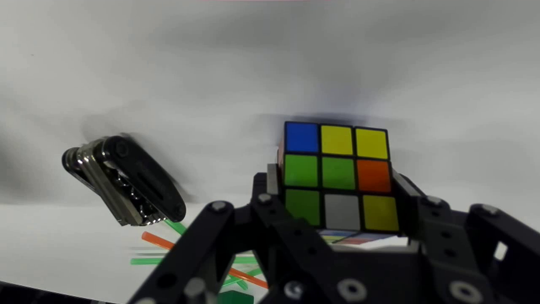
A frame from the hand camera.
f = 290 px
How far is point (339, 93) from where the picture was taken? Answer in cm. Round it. 16 cm.
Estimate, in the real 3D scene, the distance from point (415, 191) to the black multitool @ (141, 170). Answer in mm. 168 mm.
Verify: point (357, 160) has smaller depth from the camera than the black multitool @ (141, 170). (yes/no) Yes.
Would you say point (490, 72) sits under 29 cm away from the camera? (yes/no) Yes.
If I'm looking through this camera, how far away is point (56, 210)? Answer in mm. 292 mm.
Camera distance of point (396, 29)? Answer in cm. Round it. 13 cm.
